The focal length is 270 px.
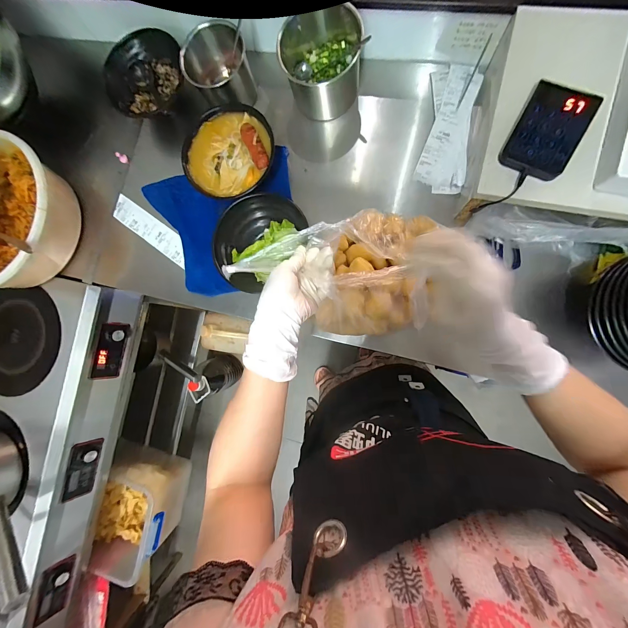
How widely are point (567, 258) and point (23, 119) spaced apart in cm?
124.4

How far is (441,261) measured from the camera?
9.39 inches

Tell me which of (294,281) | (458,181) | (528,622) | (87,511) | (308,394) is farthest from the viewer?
(308,394)

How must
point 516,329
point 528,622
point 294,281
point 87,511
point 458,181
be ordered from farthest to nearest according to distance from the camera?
point 87,511, point 458,181, point 294,281, point 516,329, point 528,622

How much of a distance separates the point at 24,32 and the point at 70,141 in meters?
0.245

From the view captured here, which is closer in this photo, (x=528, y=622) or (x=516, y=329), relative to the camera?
(x=528, y=622)

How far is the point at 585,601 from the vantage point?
0.455ft

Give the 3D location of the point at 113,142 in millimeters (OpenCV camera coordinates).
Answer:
(-571, -488, 776)

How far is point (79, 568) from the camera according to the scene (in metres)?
0.789

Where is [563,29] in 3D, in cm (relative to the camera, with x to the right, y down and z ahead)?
(38.5, -44.0, 42.0)

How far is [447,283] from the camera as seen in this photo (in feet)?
0.792

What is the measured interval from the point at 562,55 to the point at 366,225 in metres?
0.404

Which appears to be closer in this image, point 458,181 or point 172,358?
point 458,181

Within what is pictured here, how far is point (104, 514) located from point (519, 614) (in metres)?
1.287

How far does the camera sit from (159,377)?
3.775 feet

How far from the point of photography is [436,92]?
0.532m

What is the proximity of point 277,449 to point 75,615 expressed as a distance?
1174mm

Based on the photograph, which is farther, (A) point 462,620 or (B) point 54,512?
(B) point 54,512

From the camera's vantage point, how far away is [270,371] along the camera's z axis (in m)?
0.329

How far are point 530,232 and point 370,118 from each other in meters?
0.470

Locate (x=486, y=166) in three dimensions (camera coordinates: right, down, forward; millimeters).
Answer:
(268, -228, 421)

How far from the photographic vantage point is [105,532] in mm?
958

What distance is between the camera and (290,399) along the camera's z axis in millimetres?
1293
